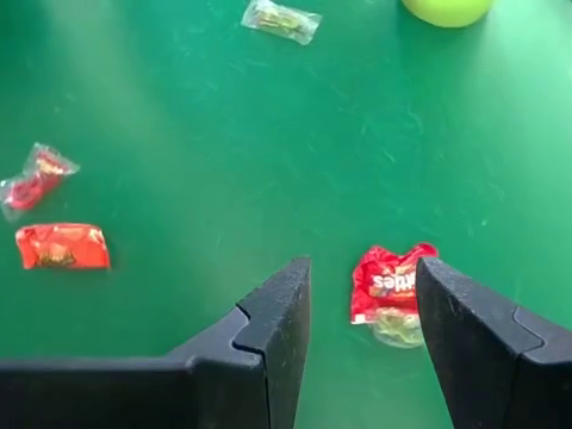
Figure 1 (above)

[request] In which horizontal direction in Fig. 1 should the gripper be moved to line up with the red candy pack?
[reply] right
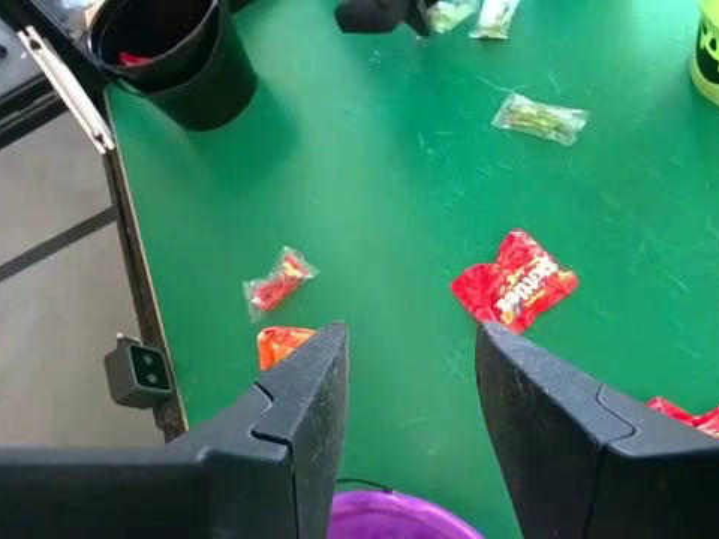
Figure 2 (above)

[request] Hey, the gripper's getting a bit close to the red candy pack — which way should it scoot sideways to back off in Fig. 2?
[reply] left
